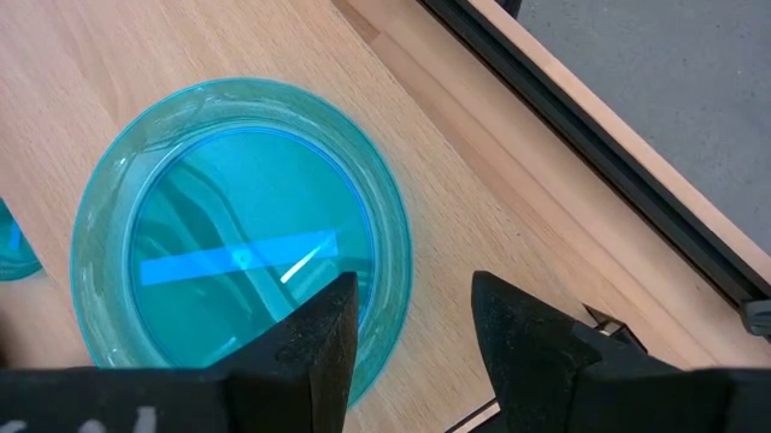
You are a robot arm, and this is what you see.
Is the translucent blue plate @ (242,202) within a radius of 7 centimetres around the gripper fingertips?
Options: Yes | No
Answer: No
